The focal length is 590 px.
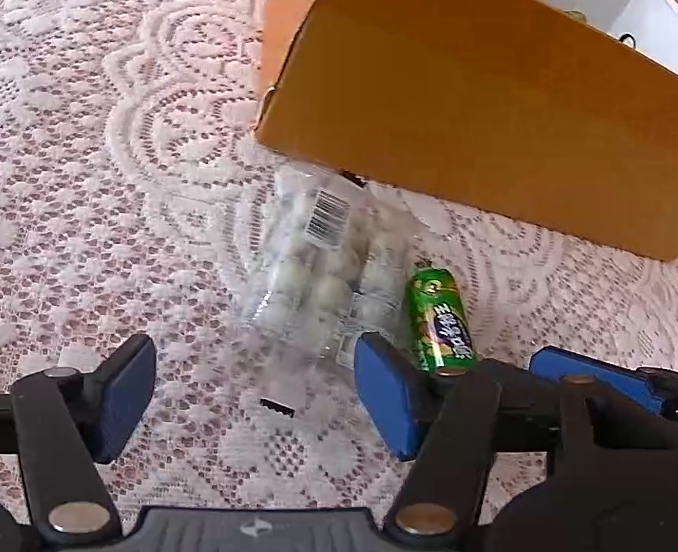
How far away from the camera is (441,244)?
0.909ft

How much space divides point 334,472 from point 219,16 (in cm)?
24.7

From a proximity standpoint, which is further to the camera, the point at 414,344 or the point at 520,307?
the point at 520,307

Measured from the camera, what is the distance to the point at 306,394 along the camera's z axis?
21.1cm

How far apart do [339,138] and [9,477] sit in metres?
0.189

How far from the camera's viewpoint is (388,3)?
7.77 inches

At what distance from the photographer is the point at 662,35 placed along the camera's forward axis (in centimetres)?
37.6

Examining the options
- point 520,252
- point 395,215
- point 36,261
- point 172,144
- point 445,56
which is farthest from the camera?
point 520,252

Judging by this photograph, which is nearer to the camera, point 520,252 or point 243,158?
point 243,158

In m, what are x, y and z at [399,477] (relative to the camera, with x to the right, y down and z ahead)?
(0.023, 0.074, 0.208)

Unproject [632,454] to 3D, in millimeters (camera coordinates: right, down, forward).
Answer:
(42, 26, 73)

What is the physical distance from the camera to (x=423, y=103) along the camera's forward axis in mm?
238

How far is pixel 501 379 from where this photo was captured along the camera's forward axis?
0.108 meters

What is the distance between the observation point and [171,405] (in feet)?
0.619

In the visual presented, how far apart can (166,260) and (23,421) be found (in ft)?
0.461

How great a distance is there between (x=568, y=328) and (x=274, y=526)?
253mm

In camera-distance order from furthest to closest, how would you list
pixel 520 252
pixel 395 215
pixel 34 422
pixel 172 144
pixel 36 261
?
pixel 520 252 → pixel 395 215 → pixel 172 144 → pixel 36 261 → pixel 34 422

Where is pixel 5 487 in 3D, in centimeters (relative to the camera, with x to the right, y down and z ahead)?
(-9.7, 6.7, 15.0)

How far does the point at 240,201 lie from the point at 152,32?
11.4 cm

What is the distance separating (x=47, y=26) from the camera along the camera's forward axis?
25.0cm

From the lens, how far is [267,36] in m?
0.286

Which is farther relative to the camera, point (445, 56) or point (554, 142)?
point (554, 142)

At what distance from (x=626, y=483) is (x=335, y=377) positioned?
0.156m
